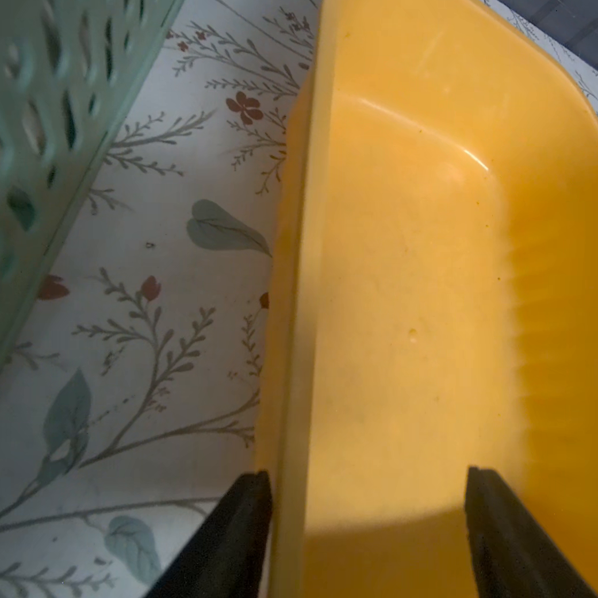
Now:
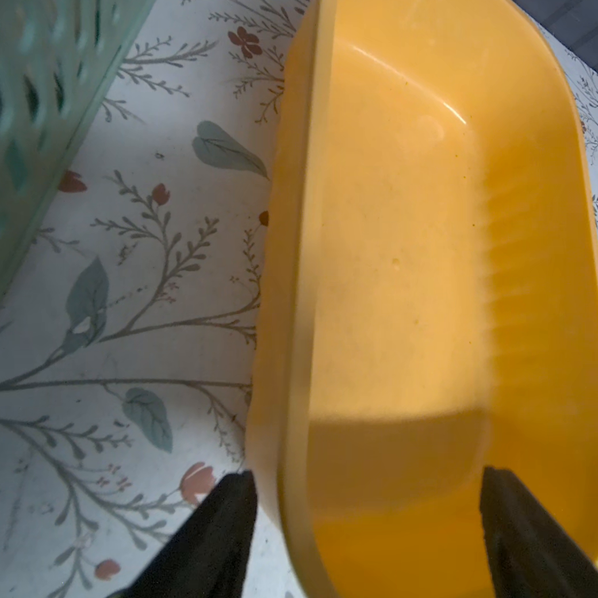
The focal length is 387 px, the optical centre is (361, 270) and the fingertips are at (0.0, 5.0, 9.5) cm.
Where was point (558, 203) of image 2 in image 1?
[594, 254]
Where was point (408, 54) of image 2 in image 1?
[422, 102]
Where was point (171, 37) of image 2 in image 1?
[164, 112]
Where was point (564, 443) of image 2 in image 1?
out of view
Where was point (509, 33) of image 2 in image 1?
[532, 75]
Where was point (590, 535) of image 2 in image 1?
out of view
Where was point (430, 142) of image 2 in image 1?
[448, 191]
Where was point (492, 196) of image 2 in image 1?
[518, 247]
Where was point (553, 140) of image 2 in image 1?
[585, 185]
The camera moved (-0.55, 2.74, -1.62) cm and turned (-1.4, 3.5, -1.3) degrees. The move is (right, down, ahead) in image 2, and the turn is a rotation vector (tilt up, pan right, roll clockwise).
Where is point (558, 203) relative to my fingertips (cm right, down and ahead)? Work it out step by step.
Match in image 1: (594, 254)
Lens distortion: small, but non-square pixels can throw off triangulation
Estimated depth ≈ 21.3 cm
Right of the camera ≈ 10.8 cm
Down from the camera ≈ -3.4 cm
Offset = (right, down, depth) - fingertips = (10.8, -3.4, 21.3) - (0.0, 5.0, 9.5) = (10.8, -8.4, 11.8) cm
If I closed now, would that point be between the fingertips? no
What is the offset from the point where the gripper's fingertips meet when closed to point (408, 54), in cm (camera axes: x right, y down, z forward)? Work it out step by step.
Match in image 1: (422, 102)
Lens distortion: small, but non-square pixels can throw off triangulation
Estimated depth ≈ 21.8 cm
Right of the camera ≈ 2.6 cm
Down from the camera ≈ -11.4 cm
Offset = (right, down, depth) - fingertips = (2.6, -11.4, 21.8) - (0.0, 5.0, 9.5) = (2.6, -16.4, 12.3) cm
If I closed now, would that point be between the fingertips? no
